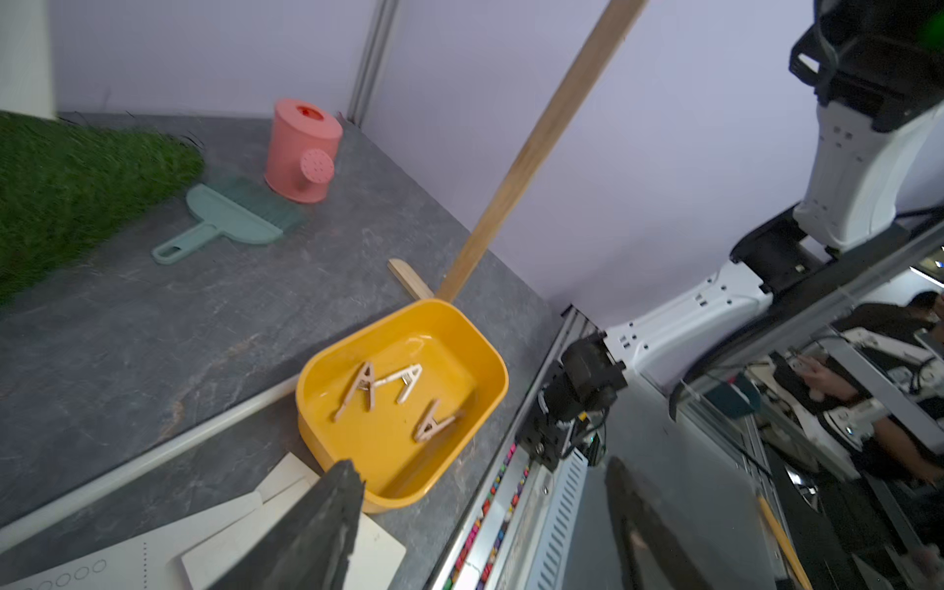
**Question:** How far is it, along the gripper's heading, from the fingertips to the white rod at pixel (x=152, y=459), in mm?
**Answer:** 112 millimetres

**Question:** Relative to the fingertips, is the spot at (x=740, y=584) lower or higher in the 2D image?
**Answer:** lower

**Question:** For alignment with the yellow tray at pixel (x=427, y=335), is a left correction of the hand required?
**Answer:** yep

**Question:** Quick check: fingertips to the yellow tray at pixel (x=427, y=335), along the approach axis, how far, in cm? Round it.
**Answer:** 35 centimetres

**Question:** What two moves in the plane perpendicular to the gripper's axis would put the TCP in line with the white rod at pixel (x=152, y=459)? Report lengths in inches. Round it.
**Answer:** left by 10 inches and down by 5 inches

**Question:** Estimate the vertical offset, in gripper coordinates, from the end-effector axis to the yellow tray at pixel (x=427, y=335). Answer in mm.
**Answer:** down by 189 millimetres

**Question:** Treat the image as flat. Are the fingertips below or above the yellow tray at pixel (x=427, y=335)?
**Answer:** below

